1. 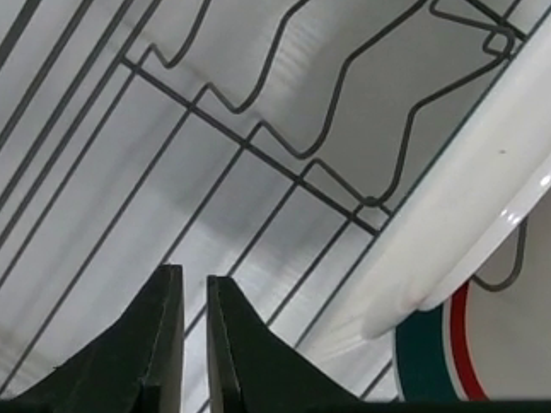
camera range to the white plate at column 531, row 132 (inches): 6.3
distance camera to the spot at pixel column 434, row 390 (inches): 11.3
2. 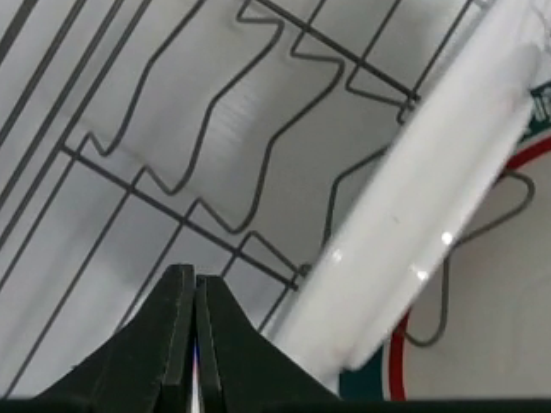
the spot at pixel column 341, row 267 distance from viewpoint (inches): 6.5
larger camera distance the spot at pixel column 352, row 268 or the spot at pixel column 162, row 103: spot at pixel column 162, row 103
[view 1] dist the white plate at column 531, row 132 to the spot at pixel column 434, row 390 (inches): 6.3
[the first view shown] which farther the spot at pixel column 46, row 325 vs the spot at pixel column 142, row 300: spot at pixel column 46, row 325
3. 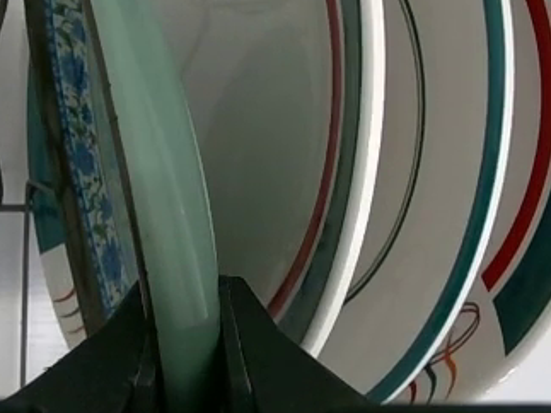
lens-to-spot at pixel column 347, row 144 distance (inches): 5.1
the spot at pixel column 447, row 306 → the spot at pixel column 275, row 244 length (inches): 1.6
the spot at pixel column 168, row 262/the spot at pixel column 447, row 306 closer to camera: spot at pixel column 168, row 262
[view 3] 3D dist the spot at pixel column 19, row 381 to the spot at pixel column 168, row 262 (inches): 9.6
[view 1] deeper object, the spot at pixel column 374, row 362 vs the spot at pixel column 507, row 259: spot at pixel column 374, row 362
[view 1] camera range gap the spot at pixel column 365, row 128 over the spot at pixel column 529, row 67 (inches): 7.6
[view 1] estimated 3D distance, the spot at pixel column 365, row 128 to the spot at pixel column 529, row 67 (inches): 7.6
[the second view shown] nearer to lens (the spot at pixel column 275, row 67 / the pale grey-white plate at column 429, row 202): pale grey-white plate at column 429, row 202
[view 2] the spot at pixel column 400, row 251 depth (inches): 7.2
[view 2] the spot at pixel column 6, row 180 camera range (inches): 13.0
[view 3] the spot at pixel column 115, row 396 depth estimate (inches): 3.1
